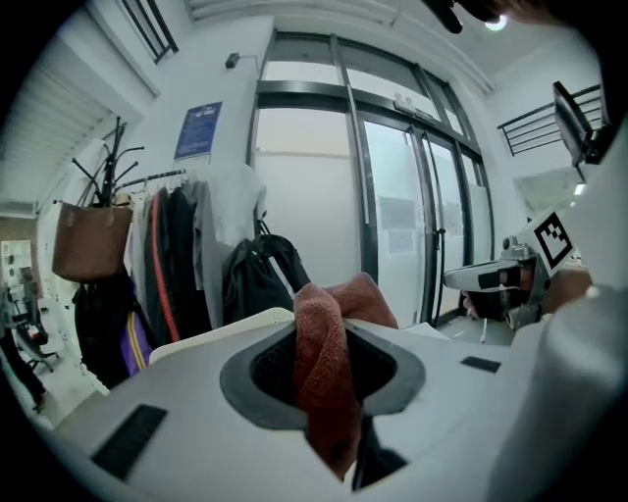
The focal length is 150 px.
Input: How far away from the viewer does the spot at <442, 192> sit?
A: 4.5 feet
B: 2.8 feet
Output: A
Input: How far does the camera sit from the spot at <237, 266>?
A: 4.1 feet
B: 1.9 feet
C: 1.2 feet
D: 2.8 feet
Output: B
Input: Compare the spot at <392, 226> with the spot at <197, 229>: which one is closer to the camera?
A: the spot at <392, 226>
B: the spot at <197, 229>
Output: B
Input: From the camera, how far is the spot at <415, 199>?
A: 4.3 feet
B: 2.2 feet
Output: A
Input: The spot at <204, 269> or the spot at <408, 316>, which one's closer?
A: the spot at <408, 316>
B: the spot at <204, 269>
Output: B
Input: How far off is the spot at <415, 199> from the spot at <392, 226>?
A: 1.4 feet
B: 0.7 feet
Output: A
